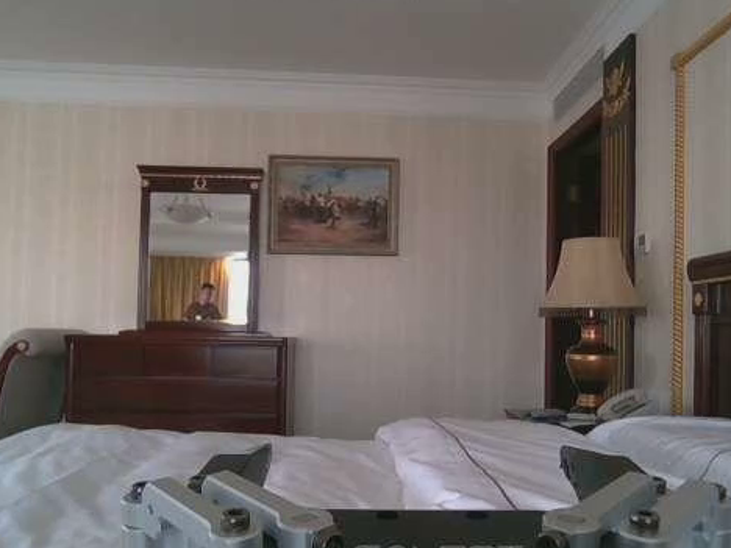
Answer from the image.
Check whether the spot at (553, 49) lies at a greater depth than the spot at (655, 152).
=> yes
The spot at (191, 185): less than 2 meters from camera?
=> no
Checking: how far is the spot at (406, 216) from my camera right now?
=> about 3.81 meters
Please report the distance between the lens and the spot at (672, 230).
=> about 2.30 meters
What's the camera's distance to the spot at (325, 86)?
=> about 3.87 meters
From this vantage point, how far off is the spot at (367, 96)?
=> about 3.87 meters
